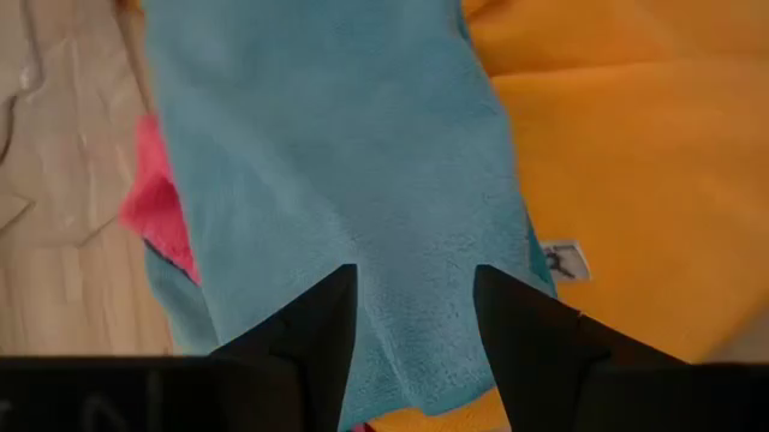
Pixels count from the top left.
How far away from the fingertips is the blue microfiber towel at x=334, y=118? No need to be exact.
105 mm.
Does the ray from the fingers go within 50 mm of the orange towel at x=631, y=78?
No.
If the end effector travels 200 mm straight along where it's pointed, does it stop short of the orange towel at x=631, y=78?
No.
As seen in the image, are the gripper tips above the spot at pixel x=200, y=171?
No.
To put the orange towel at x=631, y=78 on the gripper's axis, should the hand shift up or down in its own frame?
Up.
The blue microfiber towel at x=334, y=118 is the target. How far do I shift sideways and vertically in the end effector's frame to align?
Left 35 mm, up 38 mm.
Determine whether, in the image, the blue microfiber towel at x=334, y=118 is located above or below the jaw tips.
Above.
